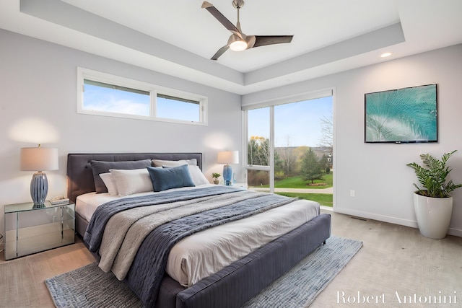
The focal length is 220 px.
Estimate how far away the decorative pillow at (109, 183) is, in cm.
293.6
